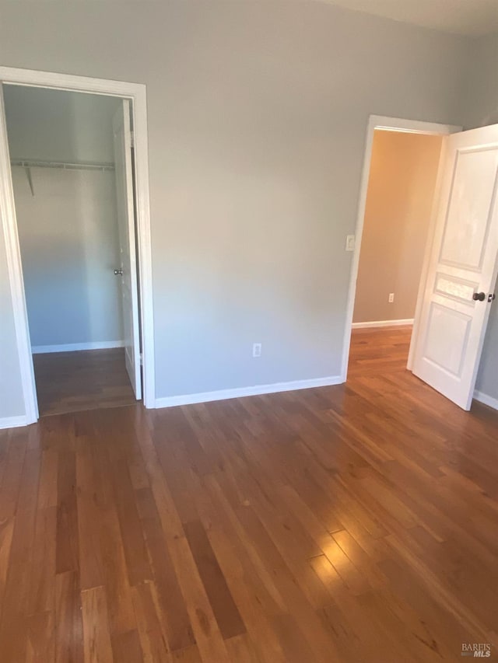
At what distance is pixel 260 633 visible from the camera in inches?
61.6

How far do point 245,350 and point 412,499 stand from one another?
5.23 ft

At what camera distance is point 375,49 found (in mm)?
3033

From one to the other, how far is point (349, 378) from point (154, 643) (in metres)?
2.76

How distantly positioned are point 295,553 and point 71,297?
343 centimetres

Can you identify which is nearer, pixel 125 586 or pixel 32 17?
pixel 125 586

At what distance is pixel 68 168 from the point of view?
4027mm

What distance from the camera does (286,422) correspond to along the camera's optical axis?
3098 mm

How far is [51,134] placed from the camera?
12.8 ft

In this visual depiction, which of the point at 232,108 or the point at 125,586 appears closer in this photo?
the point at 125,586

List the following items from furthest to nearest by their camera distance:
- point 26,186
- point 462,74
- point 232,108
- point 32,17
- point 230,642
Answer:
1. point 26,186
2. point 462,74
3. point 232,108
4. point 32,17
5. point 230,642

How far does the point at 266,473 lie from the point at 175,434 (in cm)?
73

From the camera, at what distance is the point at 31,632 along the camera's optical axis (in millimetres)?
1543

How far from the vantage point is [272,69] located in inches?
112

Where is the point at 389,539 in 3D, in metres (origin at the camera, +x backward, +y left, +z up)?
(-2.03, -0.67, -0.99)

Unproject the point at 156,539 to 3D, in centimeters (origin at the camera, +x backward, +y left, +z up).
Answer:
(-198, 43, -97)

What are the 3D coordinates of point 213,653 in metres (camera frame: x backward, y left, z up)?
(-1.49, 0.12, -1.13)

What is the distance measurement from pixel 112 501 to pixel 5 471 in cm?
73

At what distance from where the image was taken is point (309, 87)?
9.71 feet

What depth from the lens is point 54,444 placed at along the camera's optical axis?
2.73m

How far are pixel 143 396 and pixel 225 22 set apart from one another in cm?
260

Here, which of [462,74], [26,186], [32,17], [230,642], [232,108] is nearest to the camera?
[230,642]

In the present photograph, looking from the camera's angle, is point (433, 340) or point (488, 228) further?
point (433, 340)
